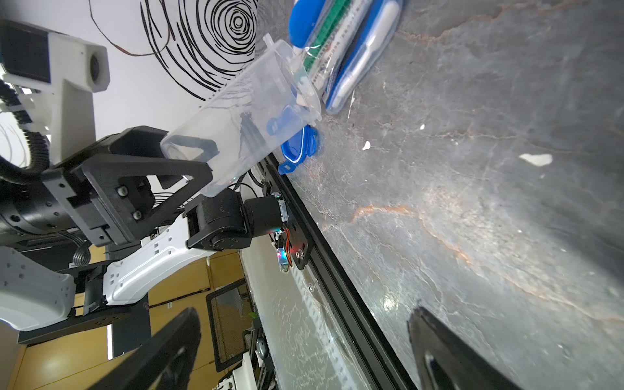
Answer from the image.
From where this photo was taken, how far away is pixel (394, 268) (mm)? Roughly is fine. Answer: 196
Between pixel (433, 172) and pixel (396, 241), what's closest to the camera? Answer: pixel (433, 172)
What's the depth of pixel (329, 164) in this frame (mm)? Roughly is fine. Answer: 264
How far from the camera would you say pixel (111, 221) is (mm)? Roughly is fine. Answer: 161
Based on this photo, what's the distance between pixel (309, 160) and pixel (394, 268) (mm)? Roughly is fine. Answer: 168
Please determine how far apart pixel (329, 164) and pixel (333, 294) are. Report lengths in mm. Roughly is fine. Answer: 158
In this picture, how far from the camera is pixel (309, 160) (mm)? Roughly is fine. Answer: 303
